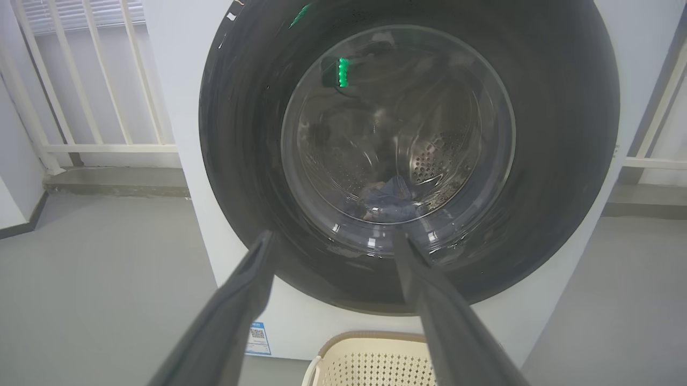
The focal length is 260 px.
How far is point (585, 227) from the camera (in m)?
0.34
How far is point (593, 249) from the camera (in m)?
1.03
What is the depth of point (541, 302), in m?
0.41
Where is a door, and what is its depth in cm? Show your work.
Location: (563, 134)
Edge pixels: (203, 157), (612, 157)
Apparent size = 612 - 203 = 409 px
True size ≈ 45.9 cm
Depth = focal length · true size / apparent size = 260 · 45.9 / 409 = 29.2 cm
